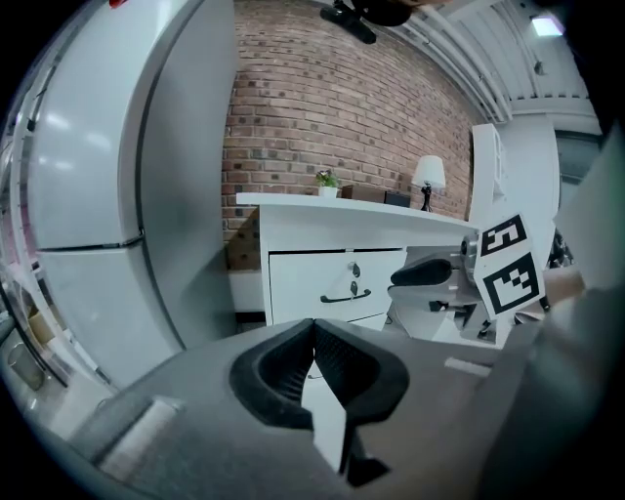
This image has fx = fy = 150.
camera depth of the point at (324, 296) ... 29 cm
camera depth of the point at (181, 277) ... 28 cm
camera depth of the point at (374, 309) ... 35 cm
